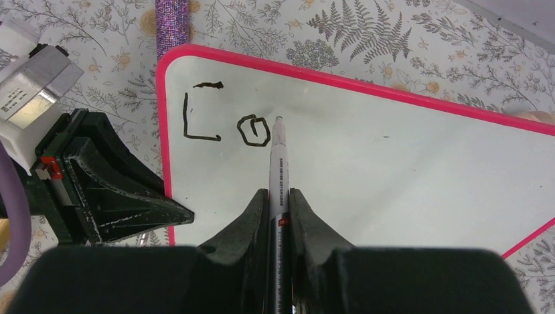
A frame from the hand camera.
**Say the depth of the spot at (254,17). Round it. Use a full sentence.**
The spot at (254,17) appears at a camera distance of 0.41 m.

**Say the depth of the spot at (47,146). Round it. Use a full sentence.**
The spot at (47,146) appears at a camera distance of 0.20 m.

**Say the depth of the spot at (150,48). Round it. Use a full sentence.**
The spot at (150,48) appears at a camera distance of 0.40 m.

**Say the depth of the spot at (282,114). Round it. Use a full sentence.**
The spot at (282,114) appears at a camera distance of 0.21 m.

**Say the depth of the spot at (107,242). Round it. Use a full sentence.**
The spot at (107,242) appears at a camera distance of 0.25 m.

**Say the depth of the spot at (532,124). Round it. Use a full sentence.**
The spot at (532,124) appears at a camera distance of 0.19 m.

